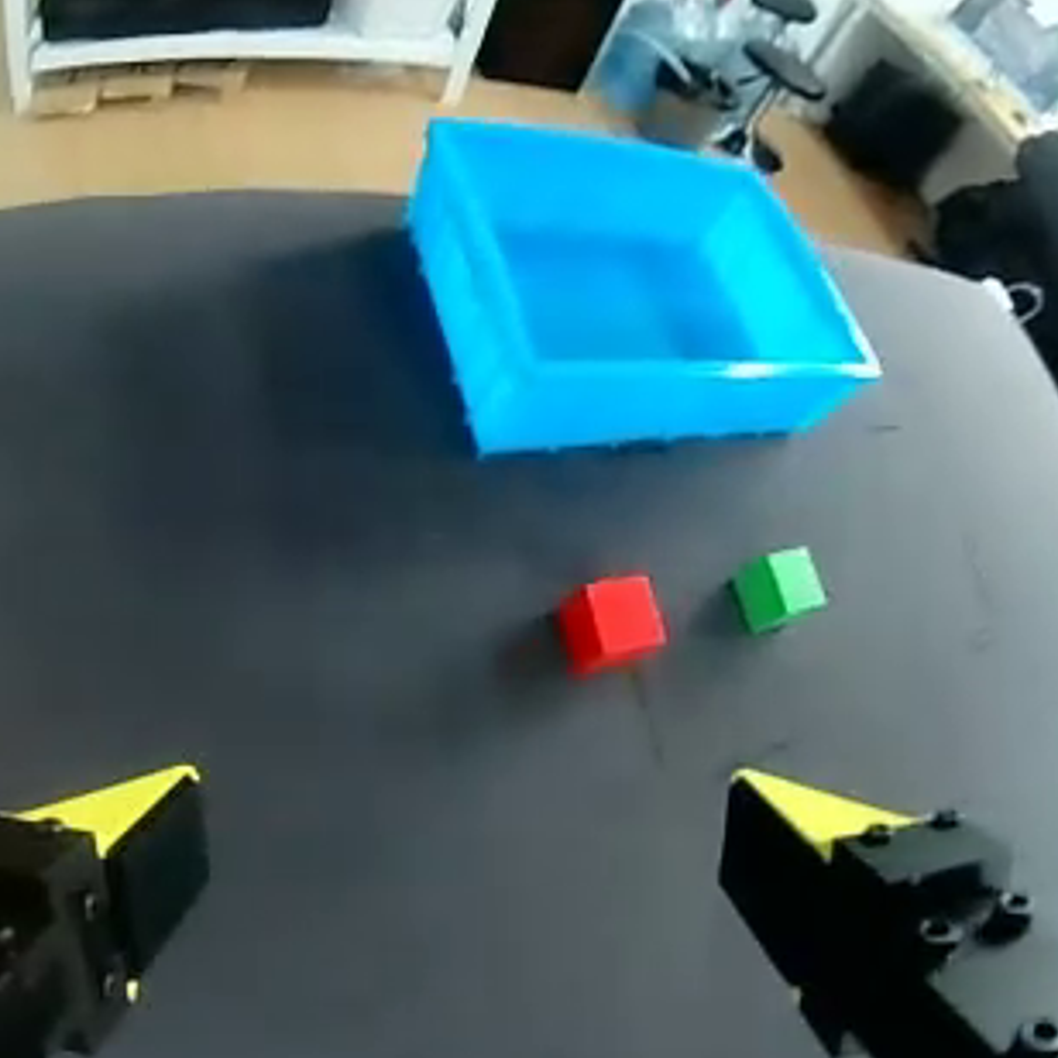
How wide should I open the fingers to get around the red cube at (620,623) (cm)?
About 4 centimeters

